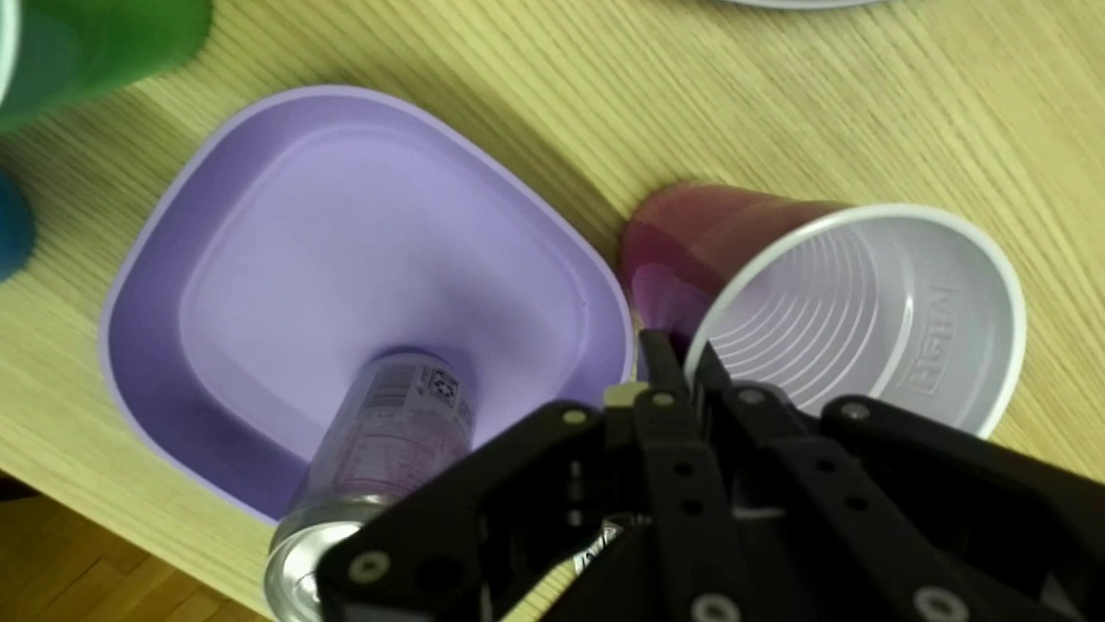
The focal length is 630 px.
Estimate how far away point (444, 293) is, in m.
0.266
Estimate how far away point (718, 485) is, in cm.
9.1
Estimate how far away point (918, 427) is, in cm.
11.5
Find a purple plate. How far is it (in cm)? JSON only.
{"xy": [381, 225], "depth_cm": 25.5}
